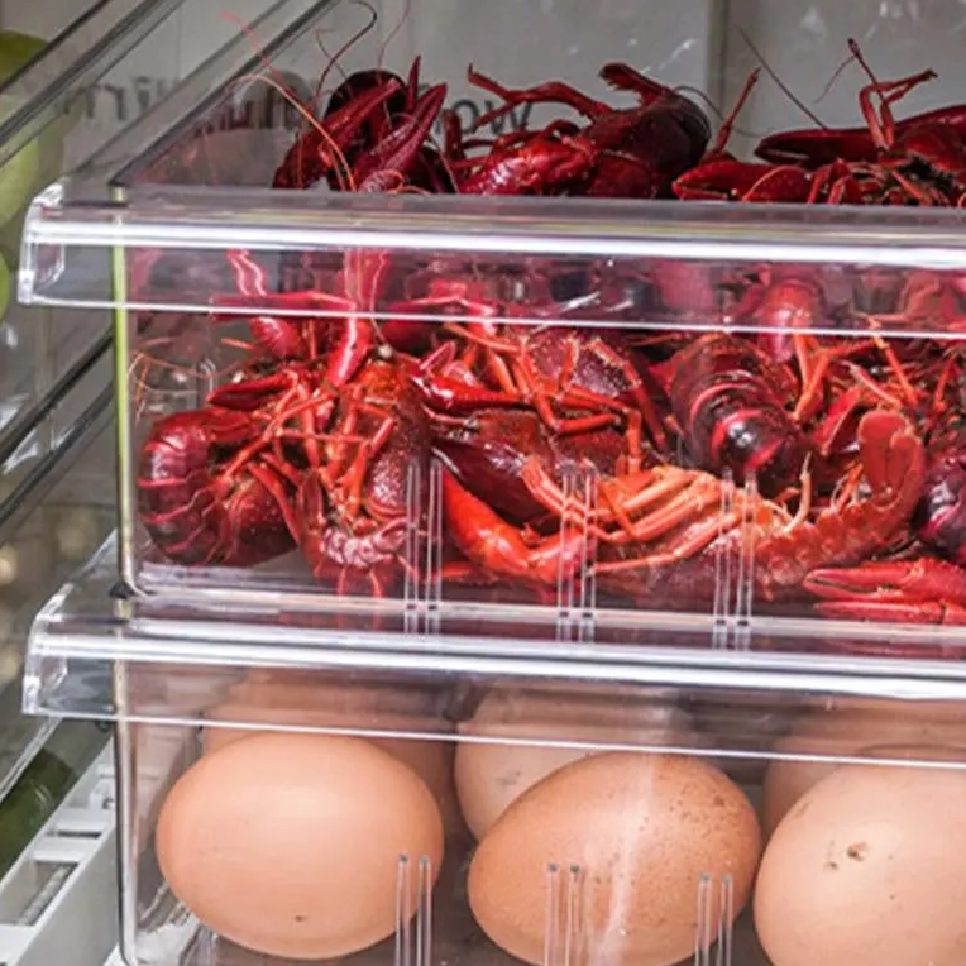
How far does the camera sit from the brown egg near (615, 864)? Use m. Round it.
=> That's 0.93 metres.
